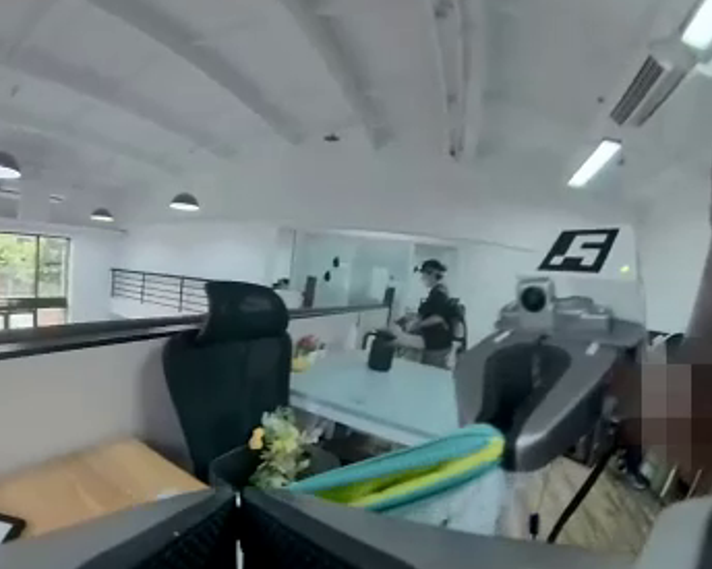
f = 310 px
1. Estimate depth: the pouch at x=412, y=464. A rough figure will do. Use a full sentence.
The distance from the camera to the pouch at x=412, y=464 is 5 in.
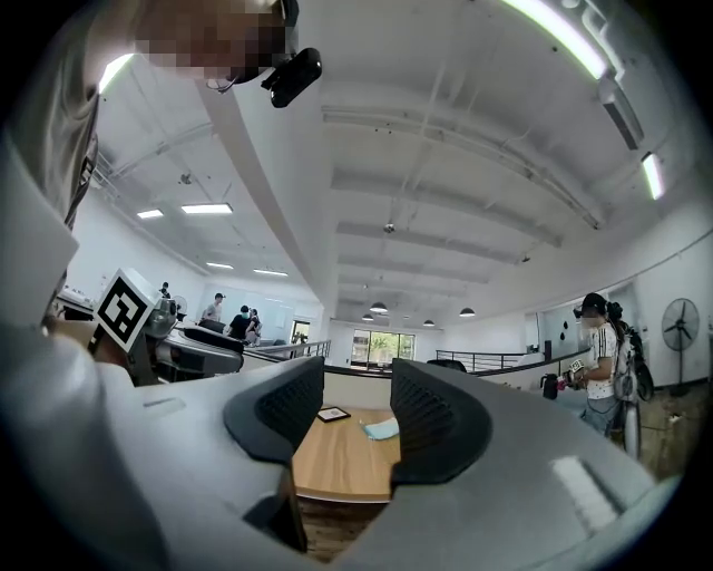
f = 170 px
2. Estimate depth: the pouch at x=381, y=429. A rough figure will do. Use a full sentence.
The distance from the camera to the pouch at x=381, y=429 is 28 in.
